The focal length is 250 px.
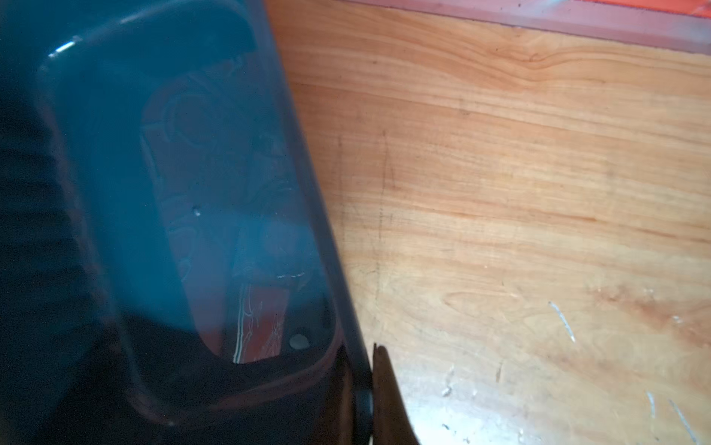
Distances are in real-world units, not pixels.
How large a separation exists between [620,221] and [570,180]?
3.5 cm

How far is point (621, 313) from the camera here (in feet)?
0.464

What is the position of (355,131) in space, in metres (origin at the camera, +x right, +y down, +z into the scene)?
(0.000, -0.051, 0.147)

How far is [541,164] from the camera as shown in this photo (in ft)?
0.466

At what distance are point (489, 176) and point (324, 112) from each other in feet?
0.335

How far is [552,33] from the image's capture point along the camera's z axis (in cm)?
14.0

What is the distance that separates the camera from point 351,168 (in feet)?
0.484

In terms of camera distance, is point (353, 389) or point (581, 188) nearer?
point (353, 389)

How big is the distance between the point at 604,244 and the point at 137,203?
0.274m

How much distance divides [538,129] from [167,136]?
0.217 m

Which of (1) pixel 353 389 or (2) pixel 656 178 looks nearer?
(1) pixel 353 389

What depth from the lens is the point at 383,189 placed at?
0.147 meters

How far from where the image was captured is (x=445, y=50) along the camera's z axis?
14.4 centimetres

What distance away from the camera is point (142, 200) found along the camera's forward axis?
6.02 inches

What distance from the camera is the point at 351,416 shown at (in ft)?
0.219

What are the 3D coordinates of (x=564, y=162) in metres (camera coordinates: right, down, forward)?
(0.120, -0.032, 0.141)

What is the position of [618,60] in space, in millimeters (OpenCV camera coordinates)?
(150, -87, 139)

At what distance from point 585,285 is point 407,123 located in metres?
0.134

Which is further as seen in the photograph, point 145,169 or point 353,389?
point 145,169

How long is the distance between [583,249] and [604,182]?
3.8cm

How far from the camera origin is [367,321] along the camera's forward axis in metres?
0.149
